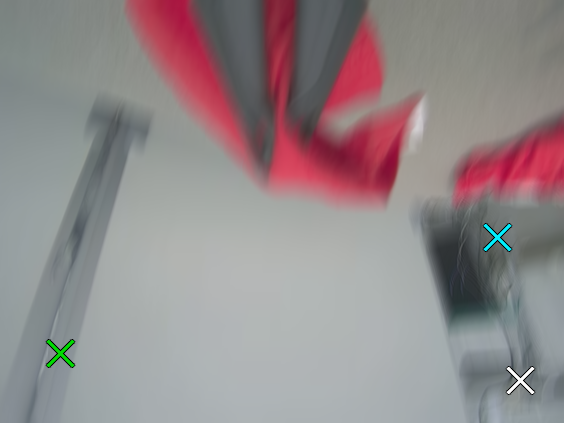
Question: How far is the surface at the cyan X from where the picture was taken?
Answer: Somewhere near 177.6 centimeters.

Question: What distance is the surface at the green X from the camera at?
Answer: It's roughly 42.7 centimeters from the lens.

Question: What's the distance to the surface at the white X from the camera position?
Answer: 108.4 centimeters or so.

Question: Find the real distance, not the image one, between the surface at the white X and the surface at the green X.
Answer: My estimate is 144.3 centimeters.

